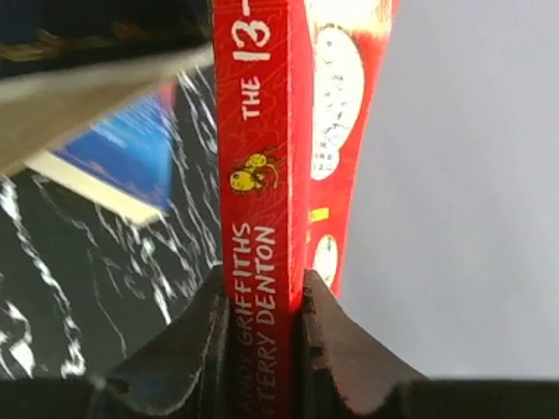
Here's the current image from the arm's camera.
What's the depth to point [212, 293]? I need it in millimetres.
around 122 mm
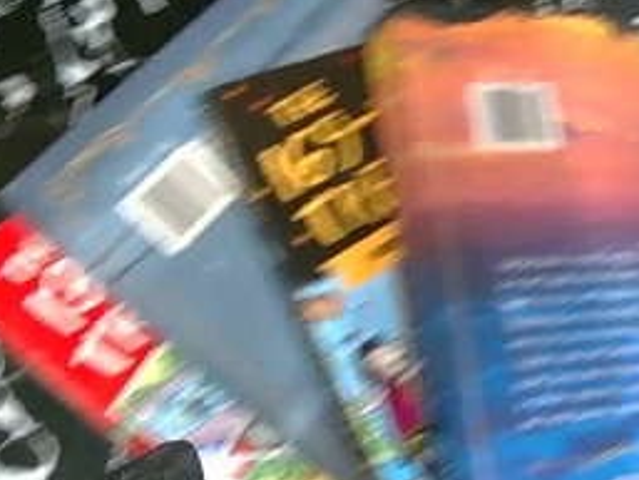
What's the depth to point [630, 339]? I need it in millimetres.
around 309 mm
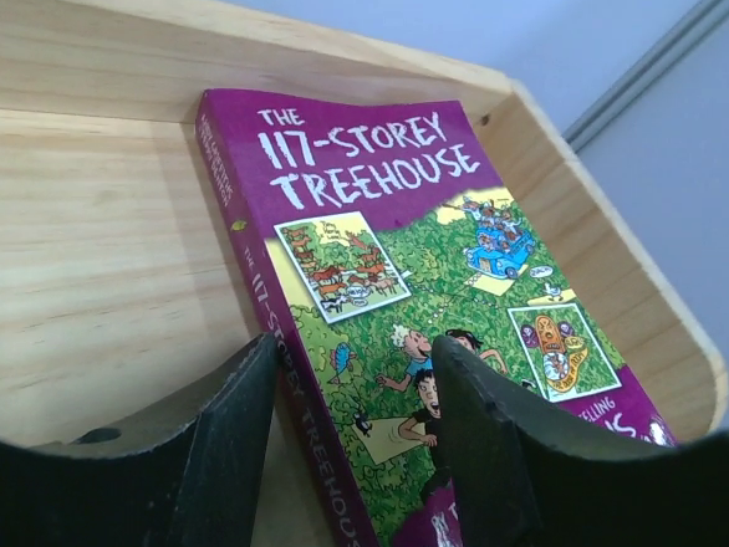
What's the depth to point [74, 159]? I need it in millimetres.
around 161 mm
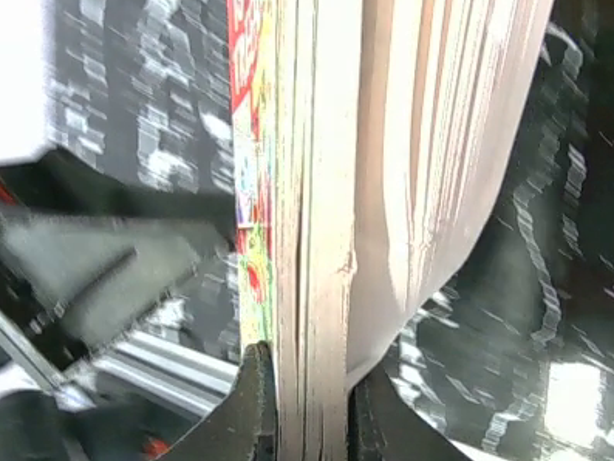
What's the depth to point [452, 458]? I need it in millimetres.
around 81 mm
